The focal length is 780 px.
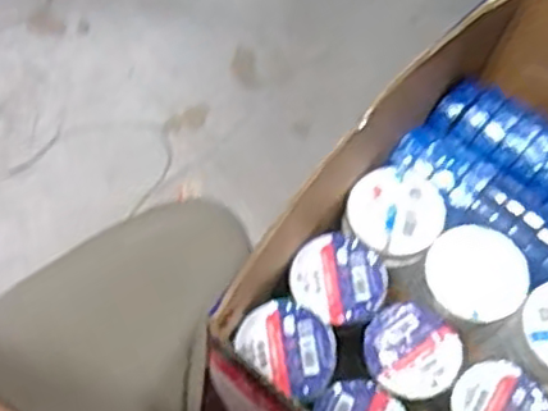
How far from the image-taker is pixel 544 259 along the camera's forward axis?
0.613 metres

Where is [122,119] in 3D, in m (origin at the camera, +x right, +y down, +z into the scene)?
(-0.240, -0.136, 1.220)

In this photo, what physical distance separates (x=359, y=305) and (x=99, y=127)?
75.5 centimetres

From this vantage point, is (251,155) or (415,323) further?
(251,155)

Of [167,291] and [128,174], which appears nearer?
[167,291]

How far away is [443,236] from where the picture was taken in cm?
58.7

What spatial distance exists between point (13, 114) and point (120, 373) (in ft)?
2.578

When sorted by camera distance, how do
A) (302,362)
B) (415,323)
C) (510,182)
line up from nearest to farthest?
(302,362) → (415,323) → (510,182)

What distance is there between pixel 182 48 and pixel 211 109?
0.124 m

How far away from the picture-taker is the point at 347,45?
1.267 m

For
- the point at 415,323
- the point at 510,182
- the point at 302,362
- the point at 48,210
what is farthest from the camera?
the point at 48,210

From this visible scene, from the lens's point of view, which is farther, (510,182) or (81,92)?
(81,92)

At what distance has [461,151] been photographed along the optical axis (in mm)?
652

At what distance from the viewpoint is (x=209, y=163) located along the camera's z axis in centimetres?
121.7

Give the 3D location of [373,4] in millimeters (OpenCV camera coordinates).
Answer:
(159, -327, 1293)

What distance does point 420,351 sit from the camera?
56.6 centimetres

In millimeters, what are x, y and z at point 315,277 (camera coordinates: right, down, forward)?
(29, 51, 570)

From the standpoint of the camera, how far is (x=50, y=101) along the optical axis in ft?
3.973

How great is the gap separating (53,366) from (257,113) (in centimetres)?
77.7

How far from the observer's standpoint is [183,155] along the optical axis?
1.219 meters

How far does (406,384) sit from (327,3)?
2.889 feet

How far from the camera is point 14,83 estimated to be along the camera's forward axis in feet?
3.991

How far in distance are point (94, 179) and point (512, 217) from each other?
72.3cm
